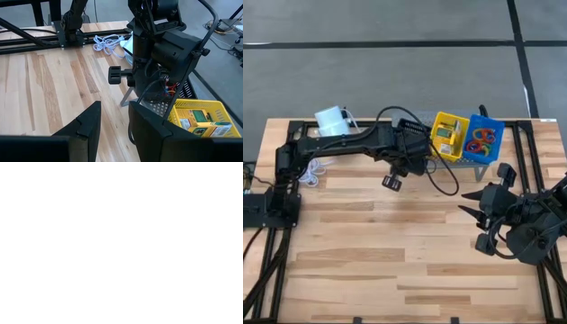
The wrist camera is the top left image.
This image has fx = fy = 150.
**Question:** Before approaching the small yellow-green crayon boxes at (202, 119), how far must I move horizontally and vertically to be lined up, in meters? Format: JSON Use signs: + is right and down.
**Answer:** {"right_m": 0.269, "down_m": 0.181}

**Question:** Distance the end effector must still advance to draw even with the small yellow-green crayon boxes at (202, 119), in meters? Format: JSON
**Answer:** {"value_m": 0.243}

